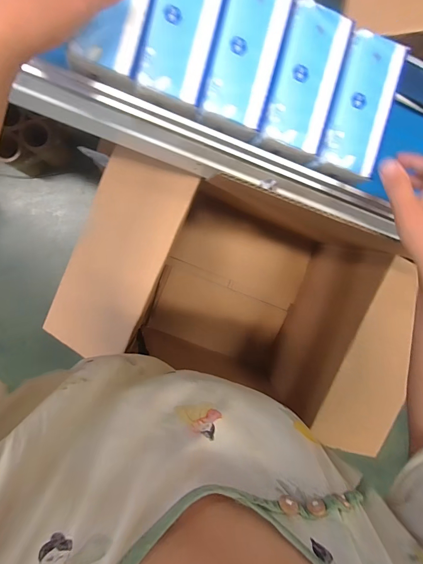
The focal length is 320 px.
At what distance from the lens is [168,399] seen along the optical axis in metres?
0.269

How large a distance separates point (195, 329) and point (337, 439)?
1.240 ft

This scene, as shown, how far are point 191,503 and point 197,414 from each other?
0.077 m

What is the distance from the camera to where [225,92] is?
0.291 m

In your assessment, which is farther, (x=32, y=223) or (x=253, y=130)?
(x=32, y=223)

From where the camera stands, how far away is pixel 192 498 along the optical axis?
0.186m

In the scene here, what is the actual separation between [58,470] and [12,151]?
101.3 centimetres

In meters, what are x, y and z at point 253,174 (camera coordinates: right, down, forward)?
(0.053, -0.137, 0.397)

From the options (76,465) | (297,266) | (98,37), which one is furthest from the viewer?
(297,266)

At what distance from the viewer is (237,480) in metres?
0.223

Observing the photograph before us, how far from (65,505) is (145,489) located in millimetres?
43

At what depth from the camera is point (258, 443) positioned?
0.255 m

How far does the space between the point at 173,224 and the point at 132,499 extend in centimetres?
38.0

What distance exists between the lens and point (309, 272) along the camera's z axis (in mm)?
795

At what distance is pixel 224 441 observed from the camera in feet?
0.810

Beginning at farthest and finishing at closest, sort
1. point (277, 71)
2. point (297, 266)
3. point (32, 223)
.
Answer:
point (32, 223)
point (297, 266)
point (277, 71)

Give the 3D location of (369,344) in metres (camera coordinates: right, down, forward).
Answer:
(0.272, 0.107, 0.565)

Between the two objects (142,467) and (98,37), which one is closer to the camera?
(142,467)

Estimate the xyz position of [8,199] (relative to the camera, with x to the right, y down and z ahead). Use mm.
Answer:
(-736, -301, 1103)

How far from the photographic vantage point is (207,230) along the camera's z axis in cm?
76.5

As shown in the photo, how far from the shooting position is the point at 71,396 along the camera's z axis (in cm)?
23.1

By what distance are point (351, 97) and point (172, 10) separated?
19.2cm

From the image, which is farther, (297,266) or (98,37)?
(297,266)
